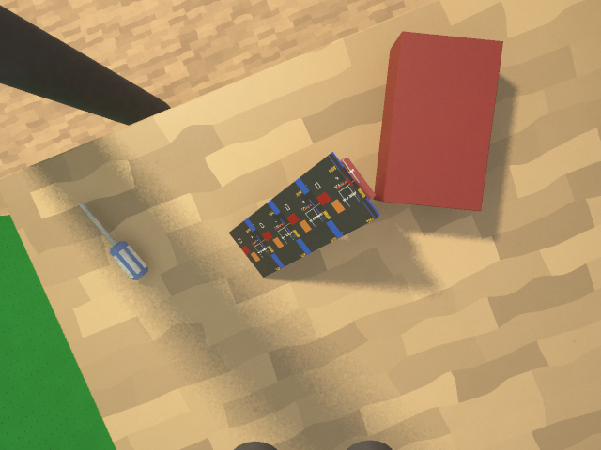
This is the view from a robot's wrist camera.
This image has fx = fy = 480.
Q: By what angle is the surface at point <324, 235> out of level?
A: 49 deg.
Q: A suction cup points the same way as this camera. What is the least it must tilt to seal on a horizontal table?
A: 5 deg.
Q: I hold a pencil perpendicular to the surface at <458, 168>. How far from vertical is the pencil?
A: 0 deg.
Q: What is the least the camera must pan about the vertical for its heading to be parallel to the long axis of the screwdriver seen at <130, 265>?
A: 41 deg.
